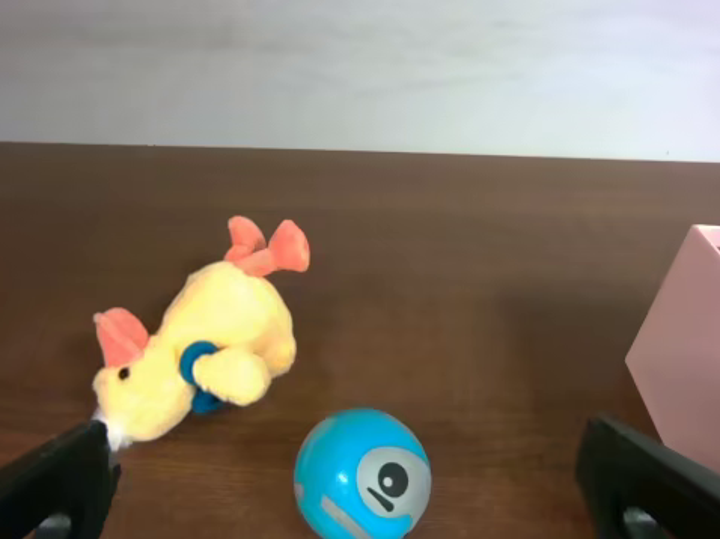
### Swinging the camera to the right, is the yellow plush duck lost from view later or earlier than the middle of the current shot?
earlier

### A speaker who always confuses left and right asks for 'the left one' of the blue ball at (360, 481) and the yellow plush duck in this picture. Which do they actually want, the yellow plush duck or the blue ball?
the blue ball

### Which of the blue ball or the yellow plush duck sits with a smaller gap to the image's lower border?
the blue ball

